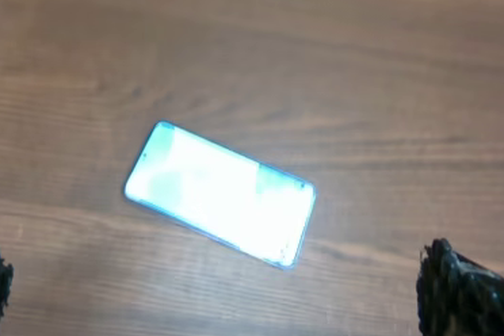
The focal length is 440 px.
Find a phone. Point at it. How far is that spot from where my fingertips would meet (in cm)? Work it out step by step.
Where the fingertips would meet: pixel (215, 269), depth ≈ 9.5 cm
Phone: pixel (240, 201), depth ≈ 37.8 cm
Ahead = object depth - fingertip depth = 37.8 - 9.5 = 28.3 cm
Right of the fingertips ≈ 1.9 cm
Down from the fingertips ≈ 4.2 cm
Distance = √(ahead² + right² + down²) = √(28.3² + 1.9² + 4.2²) = 28.7 cm
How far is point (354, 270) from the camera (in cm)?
38.0
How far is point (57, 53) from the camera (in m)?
0.417
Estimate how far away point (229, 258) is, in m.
0.368
